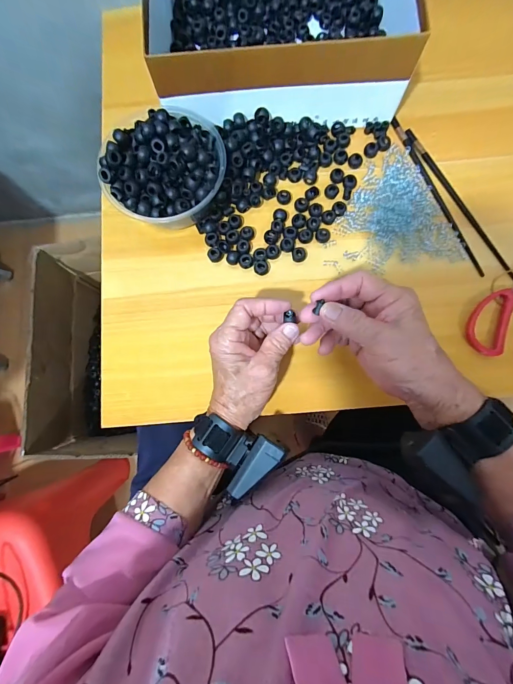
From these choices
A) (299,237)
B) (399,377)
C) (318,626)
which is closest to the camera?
(318,626)

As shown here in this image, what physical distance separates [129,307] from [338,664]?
36.5cm

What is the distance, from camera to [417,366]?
27.0 centimetres

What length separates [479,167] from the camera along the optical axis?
417 millimetres

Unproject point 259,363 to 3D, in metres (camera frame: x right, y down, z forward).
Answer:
(0.003, 0.021, 0.313)

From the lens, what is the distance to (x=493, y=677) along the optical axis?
16.5 centimetres

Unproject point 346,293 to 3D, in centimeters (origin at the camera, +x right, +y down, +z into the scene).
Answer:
(8.2, -4.5, 29.8)

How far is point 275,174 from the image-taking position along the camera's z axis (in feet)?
1.356

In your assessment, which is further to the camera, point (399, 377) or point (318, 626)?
point (399, 377)

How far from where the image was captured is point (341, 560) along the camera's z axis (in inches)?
9.38

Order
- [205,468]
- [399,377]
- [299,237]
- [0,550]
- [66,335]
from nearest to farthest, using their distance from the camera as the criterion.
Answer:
[399,377], [205,468], [299,237], [0,550], [66,335]

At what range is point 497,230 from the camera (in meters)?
0.410

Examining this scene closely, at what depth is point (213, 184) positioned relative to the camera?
361mm

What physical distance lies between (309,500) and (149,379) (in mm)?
220

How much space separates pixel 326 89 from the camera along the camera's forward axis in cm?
39.8

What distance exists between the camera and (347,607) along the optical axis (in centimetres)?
20.2

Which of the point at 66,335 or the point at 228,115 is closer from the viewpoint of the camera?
the point at 228,115

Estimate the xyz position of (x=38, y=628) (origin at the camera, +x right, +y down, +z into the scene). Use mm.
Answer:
(-157, 206, 234)

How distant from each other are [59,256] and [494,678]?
0.877 meters

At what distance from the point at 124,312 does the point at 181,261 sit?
0.312 ft

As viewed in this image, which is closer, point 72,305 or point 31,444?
point 31,444

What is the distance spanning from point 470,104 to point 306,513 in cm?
55.1

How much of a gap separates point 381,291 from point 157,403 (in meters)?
0.271
